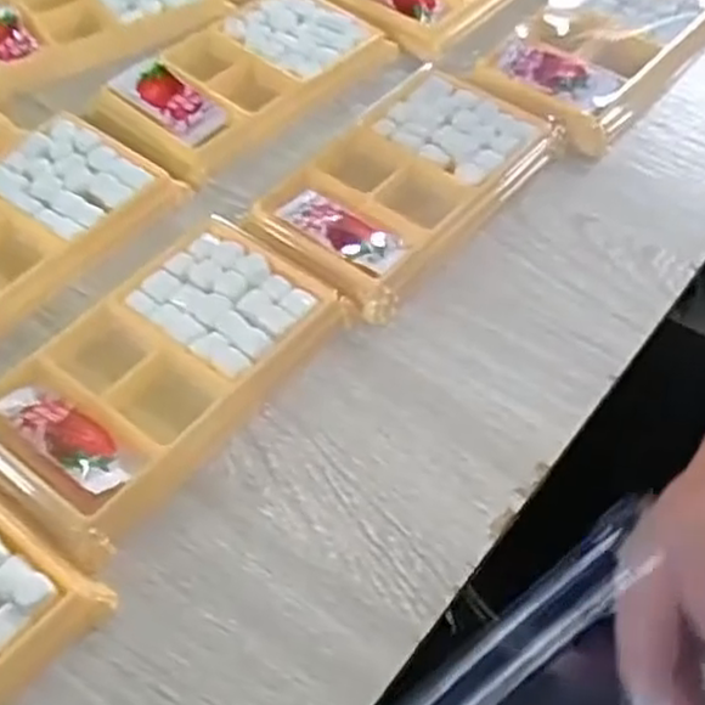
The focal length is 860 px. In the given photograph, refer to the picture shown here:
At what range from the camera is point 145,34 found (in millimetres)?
444

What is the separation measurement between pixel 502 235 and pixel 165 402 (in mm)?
157

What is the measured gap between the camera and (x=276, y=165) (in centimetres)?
39.3

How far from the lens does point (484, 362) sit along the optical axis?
32.4cm

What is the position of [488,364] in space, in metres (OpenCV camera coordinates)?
(0.050, 0.004, 0.323)

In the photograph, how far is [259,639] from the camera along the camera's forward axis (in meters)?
0.257

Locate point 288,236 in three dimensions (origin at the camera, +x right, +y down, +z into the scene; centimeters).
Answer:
(-2.6, -4.6, 34.6)

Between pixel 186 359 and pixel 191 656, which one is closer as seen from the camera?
pixel 191 656

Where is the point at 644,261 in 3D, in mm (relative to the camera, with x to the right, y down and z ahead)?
(119, -37, 359)

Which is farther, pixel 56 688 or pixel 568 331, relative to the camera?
pixel 568 331

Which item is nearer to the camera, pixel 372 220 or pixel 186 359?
pixel 186 359

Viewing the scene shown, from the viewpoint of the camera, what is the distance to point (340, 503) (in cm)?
28.5

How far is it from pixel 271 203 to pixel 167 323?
2.90 inches

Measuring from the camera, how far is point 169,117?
390 millimetres

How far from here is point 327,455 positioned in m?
0.296

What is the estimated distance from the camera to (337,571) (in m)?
0.271

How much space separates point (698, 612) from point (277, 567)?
0.124 m

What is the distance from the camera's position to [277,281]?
1.088 ft

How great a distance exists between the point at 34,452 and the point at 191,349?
0.066m

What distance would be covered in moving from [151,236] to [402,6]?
0.636 feet

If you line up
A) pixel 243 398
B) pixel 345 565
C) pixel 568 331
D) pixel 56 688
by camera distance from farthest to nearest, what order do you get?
pixel 568 331 > pixel 243 398 > pixel 345 565 > pixel 56 688

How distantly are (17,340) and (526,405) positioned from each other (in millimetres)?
192

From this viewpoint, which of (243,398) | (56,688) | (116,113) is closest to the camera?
(56,688)
